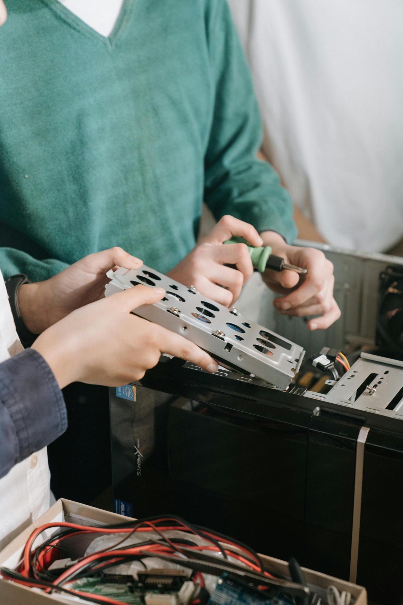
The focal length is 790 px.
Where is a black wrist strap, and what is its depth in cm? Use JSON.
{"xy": [15, 308], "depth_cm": 80.6}
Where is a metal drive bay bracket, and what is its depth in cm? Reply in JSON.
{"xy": [214, 327], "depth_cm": 68.4}
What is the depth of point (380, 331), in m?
1.01
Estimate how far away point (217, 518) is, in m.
0.69
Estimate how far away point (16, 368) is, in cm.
60.2
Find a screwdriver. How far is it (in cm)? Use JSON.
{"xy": [265, 258], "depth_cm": 83.3}
